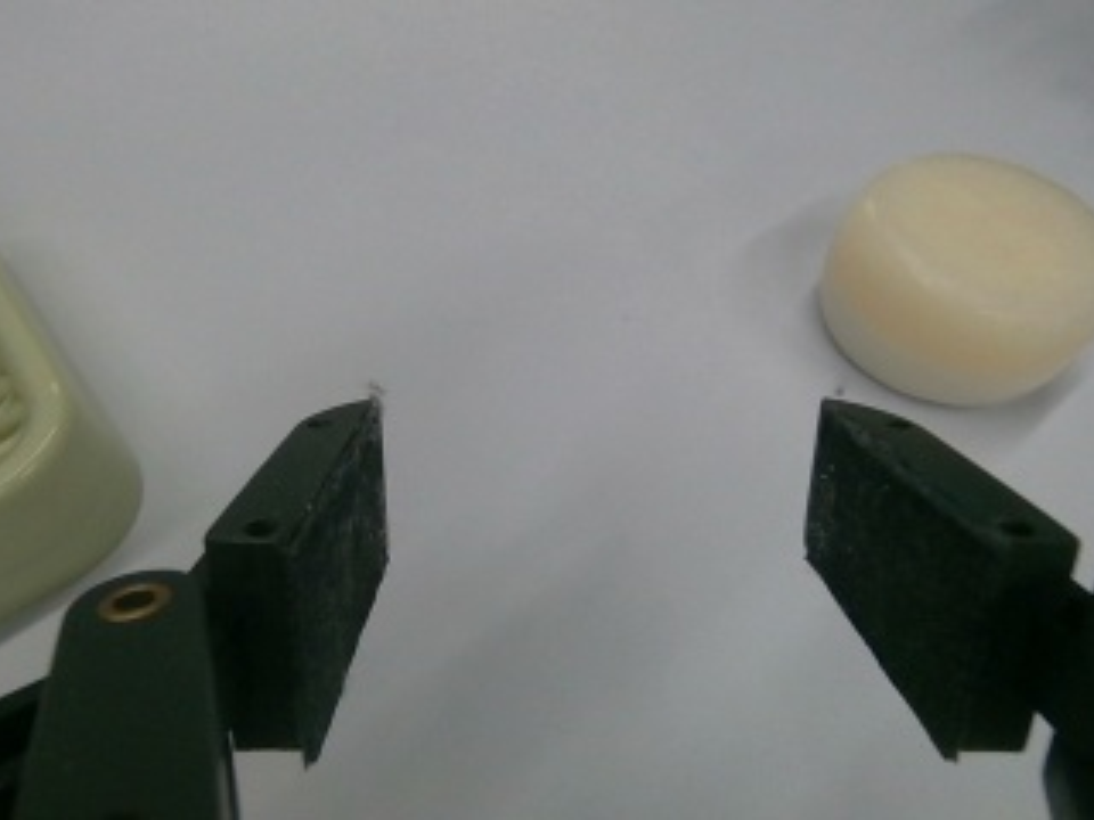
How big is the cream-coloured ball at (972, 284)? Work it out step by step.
Real size ≈ 6.0 cm
Edge pixels: (850, 215), (1081, 347)
Size in the image = √((1081 - 850)² + (347 - 215)²) = 266 px
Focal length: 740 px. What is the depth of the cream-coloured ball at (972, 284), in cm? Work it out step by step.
Depth = focal length · real size / size in the image = 740 · 6.0 / 266 = 16.7 cm
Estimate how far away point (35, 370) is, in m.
0.151
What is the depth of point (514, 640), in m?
0.153
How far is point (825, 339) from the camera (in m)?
0.203
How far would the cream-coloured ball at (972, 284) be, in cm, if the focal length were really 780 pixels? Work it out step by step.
Depth = focal length · real size / size in the image = 780 · 6.0 / 266 = 17.6 cm
